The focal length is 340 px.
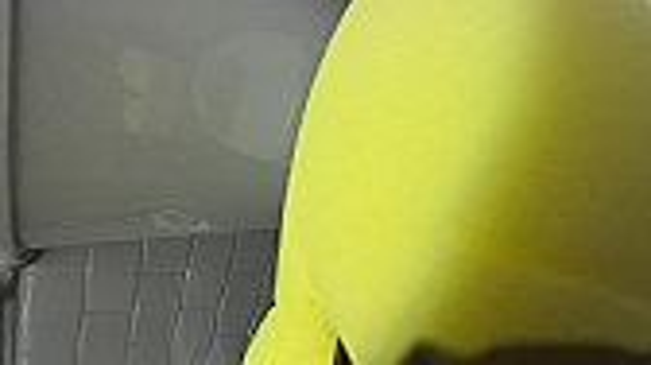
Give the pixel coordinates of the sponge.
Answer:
(486,176)

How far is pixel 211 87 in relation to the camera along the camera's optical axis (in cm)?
35.8

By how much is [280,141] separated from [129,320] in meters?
0.491

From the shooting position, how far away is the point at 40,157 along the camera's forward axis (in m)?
0.296

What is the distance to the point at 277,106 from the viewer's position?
1.325ft

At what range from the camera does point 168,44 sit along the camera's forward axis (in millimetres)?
323

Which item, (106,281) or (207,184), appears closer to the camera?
(207,184)

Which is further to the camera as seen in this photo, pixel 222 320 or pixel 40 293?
pixel 222 320

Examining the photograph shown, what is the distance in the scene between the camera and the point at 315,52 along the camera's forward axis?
1.325ft

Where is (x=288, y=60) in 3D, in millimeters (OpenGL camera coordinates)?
(-32, 145, -393)

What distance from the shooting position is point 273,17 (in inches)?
14.73

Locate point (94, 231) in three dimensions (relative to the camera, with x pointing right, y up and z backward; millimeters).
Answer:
(-241, -49, -367)

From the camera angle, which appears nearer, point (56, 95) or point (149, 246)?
point (56, 95)

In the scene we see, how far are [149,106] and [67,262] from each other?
1.298ft

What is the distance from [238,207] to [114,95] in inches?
7.65

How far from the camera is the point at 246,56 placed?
1.212 feet

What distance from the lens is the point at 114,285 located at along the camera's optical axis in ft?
1.985

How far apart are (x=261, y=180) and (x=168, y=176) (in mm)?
112
